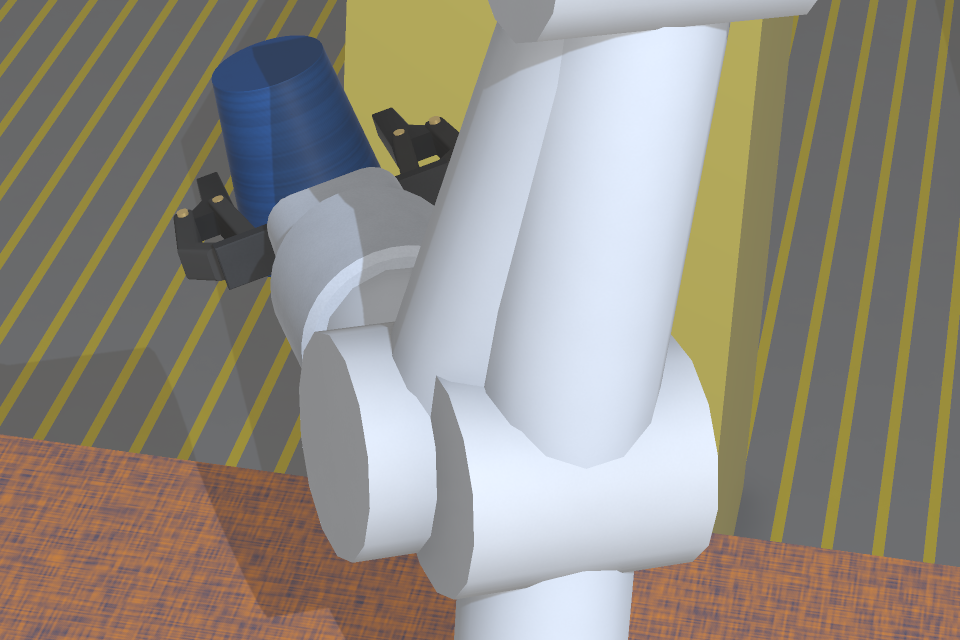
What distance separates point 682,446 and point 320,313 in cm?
16.2

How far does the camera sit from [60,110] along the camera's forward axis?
3.110m

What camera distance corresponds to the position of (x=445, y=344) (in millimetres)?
1044

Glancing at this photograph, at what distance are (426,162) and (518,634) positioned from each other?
100.3 centimetres

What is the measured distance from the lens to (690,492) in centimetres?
105.9

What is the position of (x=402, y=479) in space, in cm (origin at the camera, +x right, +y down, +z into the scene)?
(-2.5, 5.2, 106.2)

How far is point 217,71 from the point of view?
1.319 metres

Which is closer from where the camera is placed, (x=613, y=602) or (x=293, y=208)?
(x=613, y=602)

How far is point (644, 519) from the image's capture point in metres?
1.056

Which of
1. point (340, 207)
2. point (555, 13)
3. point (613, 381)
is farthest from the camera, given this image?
point (340, 207)

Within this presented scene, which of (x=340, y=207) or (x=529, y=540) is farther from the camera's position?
(x=340, y=207)

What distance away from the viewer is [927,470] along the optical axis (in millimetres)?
2614

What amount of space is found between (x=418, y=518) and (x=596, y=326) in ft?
0.347

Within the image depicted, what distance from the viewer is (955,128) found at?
317.7 centimetres

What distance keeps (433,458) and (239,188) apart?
0.289m

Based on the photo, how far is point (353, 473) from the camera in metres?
1.074

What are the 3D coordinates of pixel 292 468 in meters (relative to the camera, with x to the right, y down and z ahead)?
(-0.147, 0.117, 2.568)

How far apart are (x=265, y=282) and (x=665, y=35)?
6.256 ft

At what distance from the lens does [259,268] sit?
1.261 meters

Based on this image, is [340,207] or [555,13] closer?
[555,13]

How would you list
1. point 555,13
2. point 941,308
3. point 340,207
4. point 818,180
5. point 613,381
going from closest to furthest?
point 555,13, point 613,381, point 340,207, point 941,308, point 818,180

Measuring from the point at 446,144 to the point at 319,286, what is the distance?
145 mm

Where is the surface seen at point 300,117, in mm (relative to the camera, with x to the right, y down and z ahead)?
(-71, -81, 1299)
